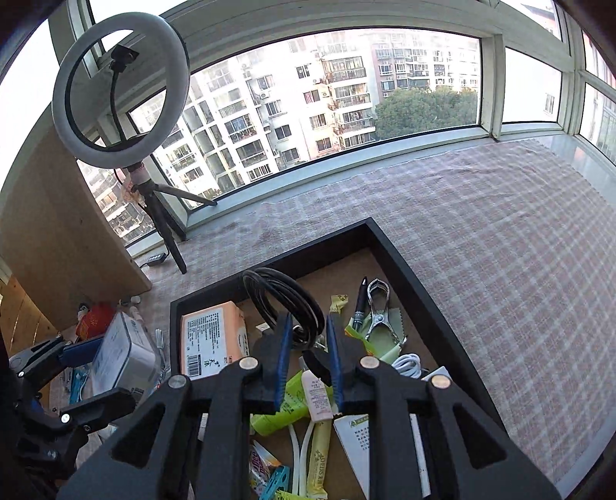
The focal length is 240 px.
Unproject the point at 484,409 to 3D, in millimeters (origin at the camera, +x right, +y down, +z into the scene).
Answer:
(161, 141, 138)

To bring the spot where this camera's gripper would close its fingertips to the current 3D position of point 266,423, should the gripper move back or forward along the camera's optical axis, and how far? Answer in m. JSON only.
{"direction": "forward", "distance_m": 0.061}

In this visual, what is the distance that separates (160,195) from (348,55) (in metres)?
0.46

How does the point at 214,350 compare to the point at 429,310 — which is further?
the point at 214,350

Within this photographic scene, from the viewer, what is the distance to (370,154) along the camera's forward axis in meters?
0.48

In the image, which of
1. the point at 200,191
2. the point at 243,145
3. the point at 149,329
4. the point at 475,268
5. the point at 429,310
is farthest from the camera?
the point at 200,191

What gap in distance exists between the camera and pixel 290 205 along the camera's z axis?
17.83 inches

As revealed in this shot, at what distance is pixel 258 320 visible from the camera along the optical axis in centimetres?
30.9

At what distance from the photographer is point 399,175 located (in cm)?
43.4

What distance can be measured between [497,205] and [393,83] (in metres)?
0.33

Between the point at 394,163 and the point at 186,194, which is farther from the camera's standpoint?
the point at 394,163

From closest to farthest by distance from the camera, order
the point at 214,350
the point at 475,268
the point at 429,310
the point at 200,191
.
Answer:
1. the point at 429,310
2. the point at 214,350
3. the point at 475,268
4. the point at 200,191

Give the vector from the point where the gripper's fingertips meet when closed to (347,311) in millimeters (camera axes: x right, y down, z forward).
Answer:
(46, 32, 158)

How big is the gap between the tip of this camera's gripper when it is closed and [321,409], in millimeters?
114

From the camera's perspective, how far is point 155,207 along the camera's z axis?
0.35 metres

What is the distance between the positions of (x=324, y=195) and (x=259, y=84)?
10.09 inches

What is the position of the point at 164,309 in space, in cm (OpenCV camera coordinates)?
(-26.1, 9.5, 36.6)

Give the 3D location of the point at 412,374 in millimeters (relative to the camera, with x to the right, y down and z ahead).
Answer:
(99, 112, 190)

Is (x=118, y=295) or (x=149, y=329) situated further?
(x=118, y=295)

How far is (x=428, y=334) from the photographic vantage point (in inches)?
8.86

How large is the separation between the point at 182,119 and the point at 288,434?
20.94 inches

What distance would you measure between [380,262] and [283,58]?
0.40 m

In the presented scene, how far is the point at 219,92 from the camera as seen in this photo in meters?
0.34

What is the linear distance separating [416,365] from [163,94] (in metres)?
0.55

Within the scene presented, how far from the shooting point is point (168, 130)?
0.25m

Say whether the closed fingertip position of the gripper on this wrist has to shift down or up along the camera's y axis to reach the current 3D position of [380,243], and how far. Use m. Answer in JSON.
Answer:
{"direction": "up", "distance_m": 0.053}

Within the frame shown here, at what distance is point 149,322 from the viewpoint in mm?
355
